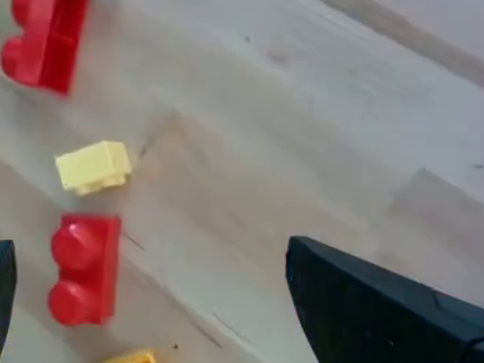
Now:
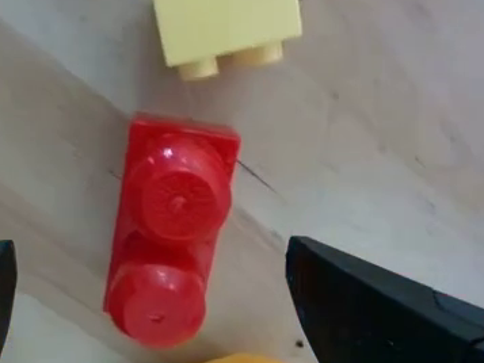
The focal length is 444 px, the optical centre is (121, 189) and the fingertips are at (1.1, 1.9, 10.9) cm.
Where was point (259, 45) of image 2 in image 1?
[102, 178]
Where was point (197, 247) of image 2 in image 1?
[87, 274]
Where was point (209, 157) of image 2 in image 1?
[88, 229]
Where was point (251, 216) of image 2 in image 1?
[135, 264]
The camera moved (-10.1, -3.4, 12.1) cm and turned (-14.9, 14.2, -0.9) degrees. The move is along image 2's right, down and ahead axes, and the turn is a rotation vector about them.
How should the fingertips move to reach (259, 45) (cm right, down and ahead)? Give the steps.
Same point in image 1: (102, 178)
Lens distortion: small
With the camera's turn undone = (102, 178) rotated by (14.9, -14.2, 0.9) degrees = (-15, 54)
Shift in x = -15 − 259 = -274 px
Pixels from centre = -15 − 121 = -136 px
Depth = (focal length × move right − pixels from centre × move ahead) / shift = (444 × (-10.1) − (-136) × 12.1) / (-274) = (-4484.4 − (-1645.6)) / (-274) = -2838.8 / (-274) = 10.4 cm
Right of the camera = (x − centre x) × depth / focal length = (259 − 121) × 10.4 / 444 = 3.2 cm
Down from the camera = (y − centre y) × depth / focal length = (45 − 189) × 10.4 / 444 = -3.4 cm
Offset = (right, down, depth) − fingertips = (3.2, -3.4, 10.4) − (1.1, 1.9, 10.9) = (2.1, -5.3, -0.5) cm
Would closing now pinch that exact spot? no
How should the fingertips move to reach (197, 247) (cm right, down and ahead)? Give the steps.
Same point in image 1: (87, 274)
Lens distortion: small
With the camera's turn undone = (87, 274) rotated by (14.9, -14.2, 0.9) degrees = (-28, 157)
Shift in x = -28 − 197 = -225 px
Pixels from centre = -28 − 121 = -149 px
Depth = (focal length × move right − pixels from centre × move ahead) / shift = (444 × (-10.1) − (-149) × 12.1) / (-225) = (-4484.4 − (-1802.9)) / (-225) = -2681.5 / (-225) = 11.9 cm
Right of the camera = (x − centre x) × depth / focal length = (197 − 121) × 11.9 / 444 = 2.0 cm
Down from the camera = (y − centre y) × depth / focal length = (247 − 189) × 11.9 / 444 = 1.6 cm
Offset = (right, down, depth) − fingertips = (2.0, 1.6, 11.9) − (1.1, 1.9, 10.9) = (0.9, -0.3, 1.0) cm
Would closing now pinch that exact spot? maybe
